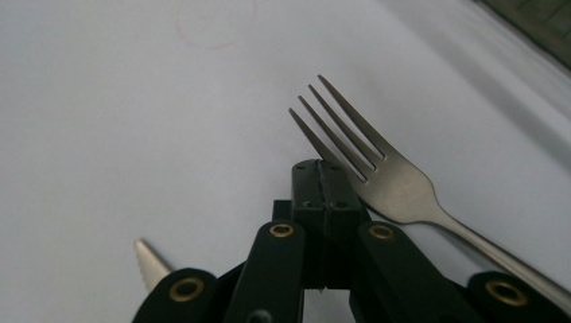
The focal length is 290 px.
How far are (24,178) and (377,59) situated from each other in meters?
0.160

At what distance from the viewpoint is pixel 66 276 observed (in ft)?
0.366

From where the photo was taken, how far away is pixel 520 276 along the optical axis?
95 mm

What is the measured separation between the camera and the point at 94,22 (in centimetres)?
14.7

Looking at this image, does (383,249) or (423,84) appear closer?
(383,249)

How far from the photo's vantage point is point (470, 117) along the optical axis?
0.111 metres

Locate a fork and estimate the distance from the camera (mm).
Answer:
(377,176), 100 mm

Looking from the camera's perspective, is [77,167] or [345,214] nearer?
[345,214]

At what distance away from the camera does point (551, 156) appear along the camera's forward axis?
104mm

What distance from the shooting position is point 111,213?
0.117 meters

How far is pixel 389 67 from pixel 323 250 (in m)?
0.084

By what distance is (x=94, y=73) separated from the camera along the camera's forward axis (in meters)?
0.138

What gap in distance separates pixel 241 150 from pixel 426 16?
99mm

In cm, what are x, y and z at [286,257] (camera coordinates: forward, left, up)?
(6.1, 0.0, -2.0)

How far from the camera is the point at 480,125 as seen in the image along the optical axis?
0.361 ft

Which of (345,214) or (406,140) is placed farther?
(406,140)

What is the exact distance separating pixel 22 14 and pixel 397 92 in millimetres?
195

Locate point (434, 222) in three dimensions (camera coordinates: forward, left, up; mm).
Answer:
(102, -52, -22)
